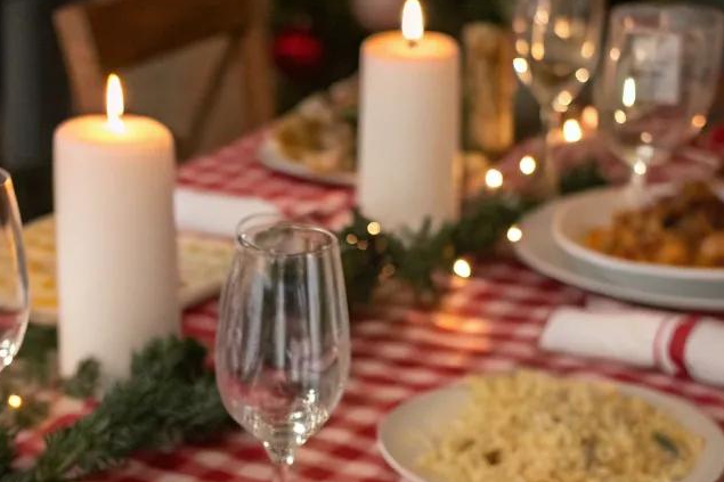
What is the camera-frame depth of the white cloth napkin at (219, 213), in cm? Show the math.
Edges: (174, 200), (278, 216)
True span parallel to the image plane ≈ 10.6 cm
Span in pixels = √((278 − 174)² + (216 − 200)²) = 105 px
Focal length ≈ 1860 px
Depth = focal length × true span / span in pixels = 1860 × 10.6 / 105 = 187.8 cm
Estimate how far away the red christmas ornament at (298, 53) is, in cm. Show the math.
Edges: (273, 51), (323, 51)
True span parallel to the image plane ≈ 10.5 cm
Span in pixels = 323 − 273 = 50 px
Depth = focal length × true span / span in pixels = 1860 × 10.5 / 50 = 390.6 cm
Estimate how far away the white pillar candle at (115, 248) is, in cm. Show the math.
Edges: (108, 79), (119, 378)
True span parallel to the image plane ≈ 24.0 cm
Span in pixels = √((119 − 108)² + (378 − 79)²) = 299 px
Depth = focal length × true span / span in pixels = 1860 × 24.0 / 299 = 149.3 cm
